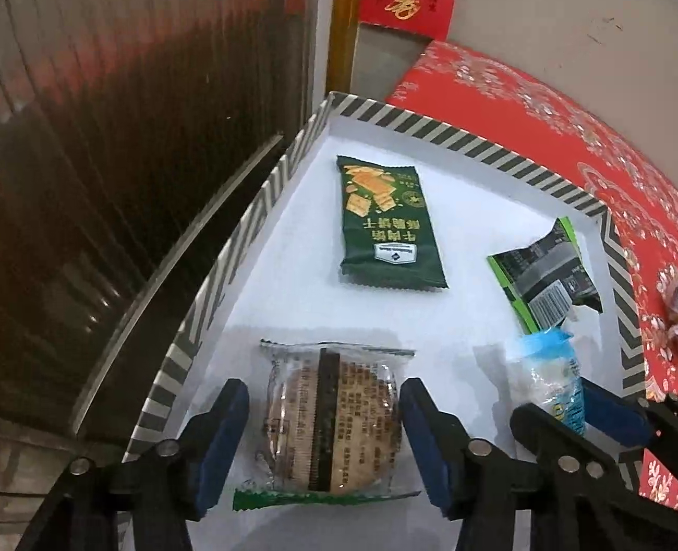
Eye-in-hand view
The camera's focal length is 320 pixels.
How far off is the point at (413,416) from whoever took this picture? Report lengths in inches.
4in.
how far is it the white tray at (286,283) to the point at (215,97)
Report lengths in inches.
13in.
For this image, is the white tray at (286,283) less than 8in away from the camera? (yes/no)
Yes.
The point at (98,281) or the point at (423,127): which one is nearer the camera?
The point at (423,127).
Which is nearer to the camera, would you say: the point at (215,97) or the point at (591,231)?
The point at (591,231).
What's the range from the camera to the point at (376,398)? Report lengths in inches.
4in.
